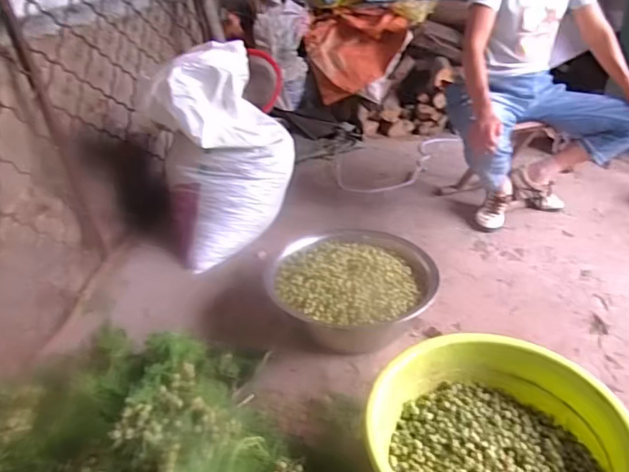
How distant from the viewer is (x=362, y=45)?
2384 mm

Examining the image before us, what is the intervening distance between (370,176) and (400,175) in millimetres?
124

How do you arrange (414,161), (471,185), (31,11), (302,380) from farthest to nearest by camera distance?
(414,161) > (471,185) > (31,11) > (302,380)

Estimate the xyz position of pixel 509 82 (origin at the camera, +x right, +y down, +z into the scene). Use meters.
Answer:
(0.620, -0.489, 1.644)

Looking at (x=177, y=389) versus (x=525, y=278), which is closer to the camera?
(x=177, y=389)

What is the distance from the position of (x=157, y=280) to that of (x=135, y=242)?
0.189 metres

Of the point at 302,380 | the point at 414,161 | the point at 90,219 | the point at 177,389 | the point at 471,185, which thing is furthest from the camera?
the point at 414,161

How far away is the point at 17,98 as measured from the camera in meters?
1.306

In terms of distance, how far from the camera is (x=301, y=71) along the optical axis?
2.453 m

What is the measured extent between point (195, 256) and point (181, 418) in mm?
666

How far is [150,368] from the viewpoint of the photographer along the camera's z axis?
0.973 meters

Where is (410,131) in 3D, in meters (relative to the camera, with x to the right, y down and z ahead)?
(0.450, -0.492, 2.429)

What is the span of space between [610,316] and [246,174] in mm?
1071

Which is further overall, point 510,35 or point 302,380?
point 510,35

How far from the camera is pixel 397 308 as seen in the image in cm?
124.4

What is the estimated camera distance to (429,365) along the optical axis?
1.051m

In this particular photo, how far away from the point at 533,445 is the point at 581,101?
1221 millimetres

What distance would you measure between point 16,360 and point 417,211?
4.340 ft

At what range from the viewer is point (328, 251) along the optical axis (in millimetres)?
1448

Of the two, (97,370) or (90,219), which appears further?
(90,219)

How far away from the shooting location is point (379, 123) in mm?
2477

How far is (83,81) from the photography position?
1.568m

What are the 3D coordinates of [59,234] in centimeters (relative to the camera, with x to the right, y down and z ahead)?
(-70.4, -0.3, 142.4)
